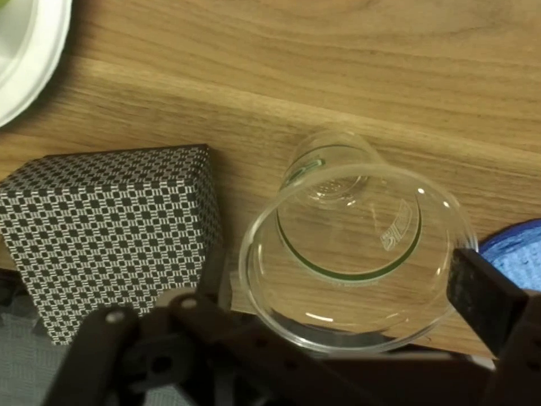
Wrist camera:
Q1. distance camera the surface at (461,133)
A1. 25.3cm

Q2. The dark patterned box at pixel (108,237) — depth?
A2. 22.3cm

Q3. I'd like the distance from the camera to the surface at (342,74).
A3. 23.9cm

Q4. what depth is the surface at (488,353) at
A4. 34.1cm

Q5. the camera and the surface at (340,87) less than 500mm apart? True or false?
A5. True

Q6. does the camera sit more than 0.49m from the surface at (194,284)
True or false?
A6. False

